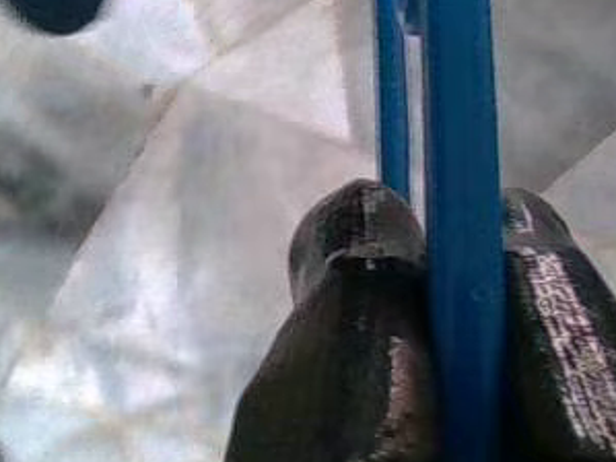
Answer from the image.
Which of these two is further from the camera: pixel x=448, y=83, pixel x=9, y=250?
Pixel x=9, y=250

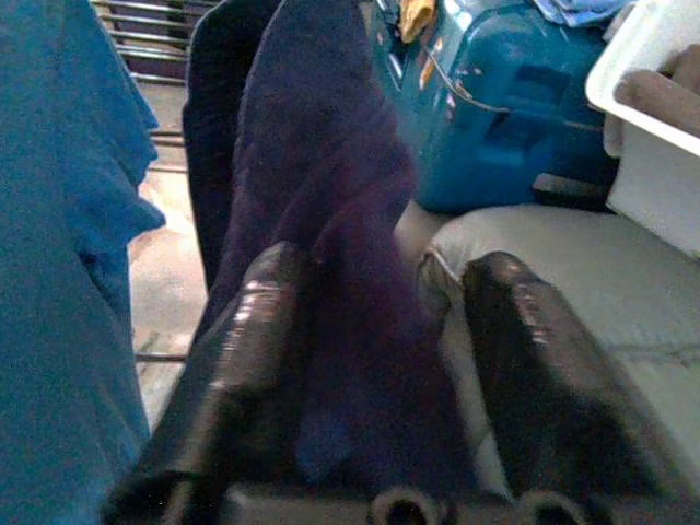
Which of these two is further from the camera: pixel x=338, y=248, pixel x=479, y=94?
Pixel x=479, y=94

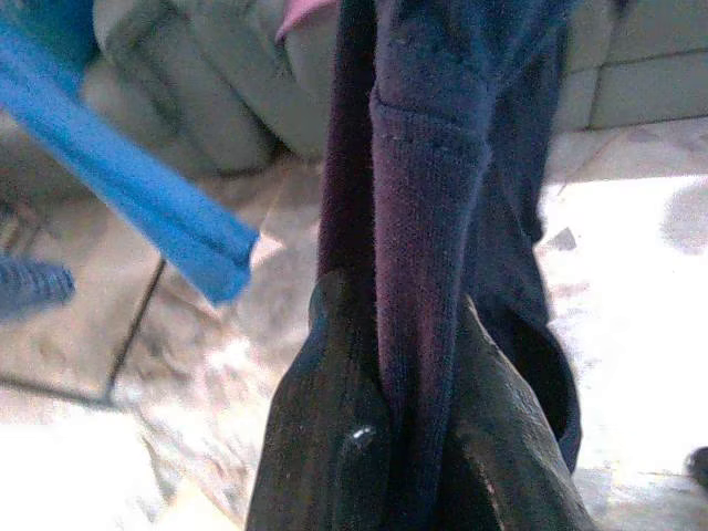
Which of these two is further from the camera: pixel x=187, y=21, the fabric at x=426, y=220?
Pixel x=187, y=21

